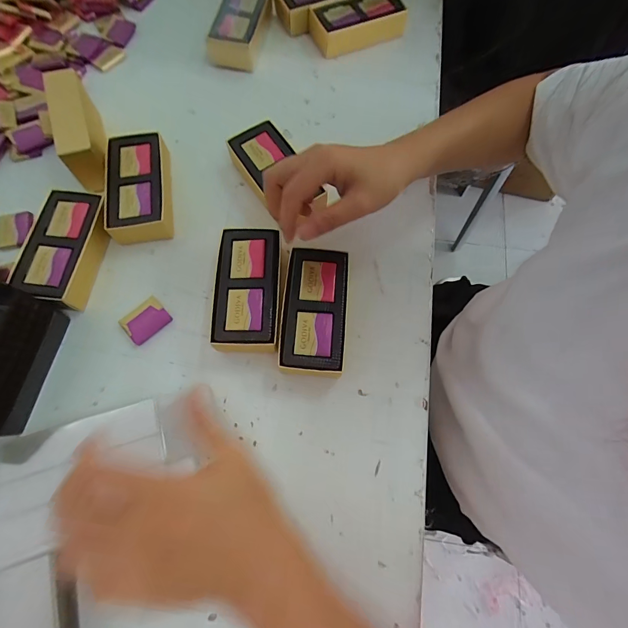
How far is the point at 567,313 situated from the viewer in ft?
0.769

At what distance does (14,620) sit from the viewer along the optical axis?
0.756 ft

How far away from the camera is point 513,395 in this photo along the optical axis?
0.256 metres

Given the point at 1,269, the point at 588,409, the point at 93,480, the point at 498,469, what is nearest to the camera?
the point at 93,480

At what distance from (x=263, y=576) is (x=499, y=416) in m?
0.191

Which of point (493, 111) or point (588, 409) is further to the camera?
point (493, 111)

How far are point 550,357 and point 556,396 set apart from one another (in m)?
0.030

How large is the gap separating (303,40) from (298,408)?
47.3cm

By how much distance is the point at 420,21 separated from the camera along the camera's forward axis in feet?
1.460

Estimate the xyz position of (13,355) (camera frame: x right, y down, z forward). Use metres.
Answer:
(-0.235, 0.032, 0.270)

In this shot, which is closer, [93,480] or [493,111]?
[93,480]

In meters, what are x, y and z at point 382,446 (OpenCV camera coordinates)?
(0.059, 0.114, 0.296)

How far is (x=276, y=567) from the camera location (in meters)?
0.190

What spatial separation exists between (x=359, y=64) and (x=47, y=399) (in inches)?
20.92

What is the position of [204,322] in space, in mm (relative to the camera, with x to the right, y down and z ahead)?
(-106, 8, 335)

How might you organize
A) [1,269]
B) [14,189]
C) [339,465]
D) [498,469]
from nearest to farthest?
[498,469]
[339,465]
[1,269]
[14,189]

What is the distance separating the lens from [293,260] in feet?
1.044

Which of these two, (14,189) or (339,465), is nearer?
(339,465)

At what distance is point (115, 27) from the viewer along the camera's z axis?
45.7 centimetres

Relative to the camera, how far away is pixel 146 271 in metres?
0.346

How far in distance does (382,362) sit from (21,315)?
11.95 inches

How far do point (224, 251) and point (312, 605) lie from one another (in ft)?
0.887

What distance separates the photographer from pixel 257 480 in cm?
21.3
